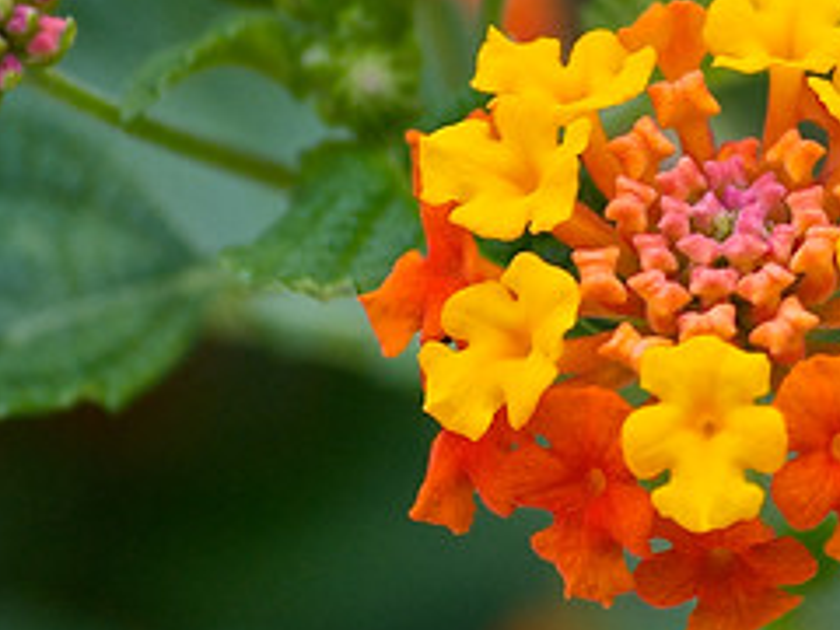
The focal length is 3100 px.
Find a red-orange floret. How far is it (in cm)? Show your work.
Position in the image: (582, 491)
Endpoints: (565, 386), (603, 603)
Size in the image = sqrt((603 - 565)**2 + (603 - 386)**2) = 220 px
Physical size ~ 1.1 cm
Depth = focal length * physical size / size in the image = 3100 * 1.1 / 220 = 15.5 cm
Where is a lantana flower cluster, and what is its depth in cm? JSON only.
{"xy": [715, 302], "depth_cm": 15.3}
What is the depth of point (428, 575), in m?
0.30
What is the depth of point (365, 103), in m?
0.18
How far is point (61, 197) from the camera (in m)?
0.21
